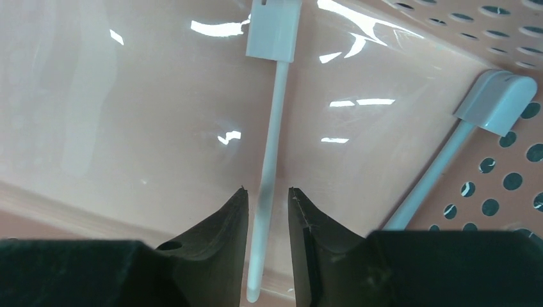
The image puts pixel (155, 209) at a depth of seventeen centimetres.
The image puts pixel (314, 146) at a depth of fifteen centimetres.
The image puts pixel (341, 110) at a depth of fourteen centimetres.
The image puts pixel (262, 158) at a depth of sixteen centimetres.
The image puts pixel (33, 208) at a depth of eighteen centimetres.
